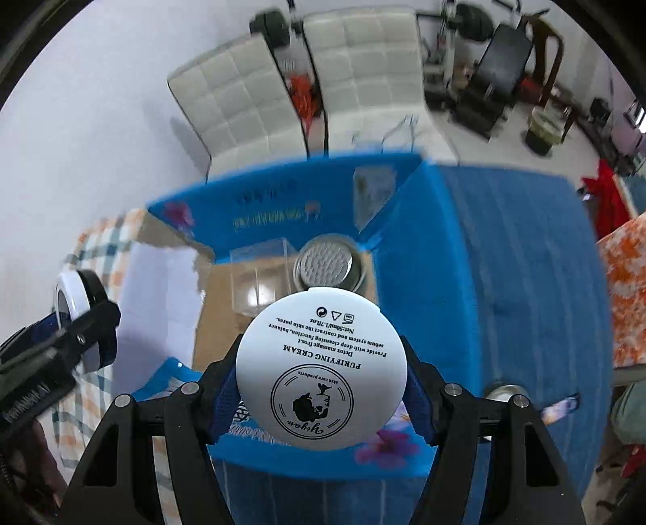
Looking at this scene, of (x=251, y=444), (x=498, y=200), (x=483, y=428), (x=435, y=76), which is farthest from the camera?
(x=435, y=76)

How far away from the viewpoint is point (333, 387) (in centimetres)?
8.4

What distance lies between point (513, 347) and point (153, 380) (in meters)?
0.441

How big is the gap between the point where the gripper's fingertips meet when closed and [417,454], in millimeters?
111

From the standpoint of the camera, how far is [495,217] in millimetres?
270

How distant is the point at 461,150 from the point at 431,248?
1421 mm

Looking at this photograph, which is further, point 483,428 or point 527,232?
point 527,232

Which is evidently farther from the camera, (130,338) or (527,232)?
(527,232)

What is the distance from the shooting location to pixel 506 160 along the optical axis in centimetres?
108.4

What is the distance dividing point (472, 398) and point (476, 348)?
87 millimetres

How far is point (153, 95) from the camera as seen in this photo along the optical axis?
661 mm

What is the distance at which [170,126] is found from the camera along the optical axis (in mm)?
816

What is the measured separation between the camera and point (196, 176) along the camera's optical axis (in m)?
1.041

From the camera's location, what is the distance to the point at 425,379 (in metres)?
0.080

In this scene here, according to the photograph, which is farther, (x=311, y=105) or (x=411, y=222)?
(x=311, y=105)

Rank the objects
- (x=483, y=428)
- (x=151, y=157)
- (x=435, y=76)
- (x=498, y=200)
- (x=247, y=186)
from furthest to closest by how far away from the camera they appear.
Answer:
1. (x=435, y=76)
2. (x=151, y=157)
3. (x=498, y=200)
4. (x=247, y=186)
5. (x=483, y=428)

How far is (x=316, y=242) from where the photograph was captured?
0.243 meters

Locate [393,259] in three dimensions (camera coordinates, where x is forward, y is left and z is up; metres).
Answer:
(0.248, -0.074, 0.015)

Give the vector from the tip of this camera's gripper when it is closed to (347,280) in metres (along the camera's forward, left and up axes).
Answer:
(0.096, -0.023, 0.031)

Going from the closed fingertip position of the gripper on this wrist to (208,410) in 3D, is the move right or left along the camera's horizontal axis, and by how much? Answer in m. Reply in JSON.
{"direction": "left", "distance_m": 0.038}

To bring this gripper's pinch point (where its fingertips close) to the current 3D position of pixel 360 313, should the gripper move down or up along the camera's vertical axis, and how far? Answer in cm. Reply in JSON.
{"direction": "up", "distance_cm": 2.3}

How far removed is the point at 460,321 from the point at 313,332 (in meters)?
0.116

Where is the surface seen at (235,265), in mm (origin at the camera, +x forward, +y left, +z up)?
(319, 113, 12)

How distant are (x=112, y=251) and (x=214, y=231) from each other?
1.194 feet

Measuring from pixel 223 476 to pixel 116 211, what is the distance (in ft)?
2.742

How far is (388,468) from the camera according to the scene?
12.5 centimetres

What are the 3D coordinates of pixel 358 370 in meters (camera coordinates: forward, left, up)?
(0.084, -0.013, -0.035)
